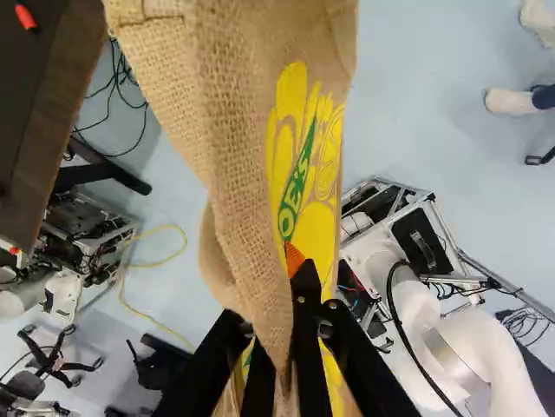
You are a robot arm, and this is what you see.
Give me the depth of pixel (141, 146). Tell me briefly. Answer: Approximately 116.1 cm.
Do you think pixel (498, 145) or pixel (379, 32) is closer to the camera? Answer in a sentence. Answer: Pixel (379, 32) is in front.
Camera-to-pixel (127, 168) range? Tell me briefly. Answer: Around 119.7 cm.
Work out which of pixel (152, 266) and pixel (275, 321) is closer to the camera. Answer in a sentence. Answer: The closer one is pixel (275, 321).
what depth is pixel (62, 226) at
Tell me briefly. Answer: Estimated at 92.3 cm.
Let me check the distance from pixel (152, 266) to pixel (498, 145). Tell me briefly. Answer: Straight line: 224.6 cm.
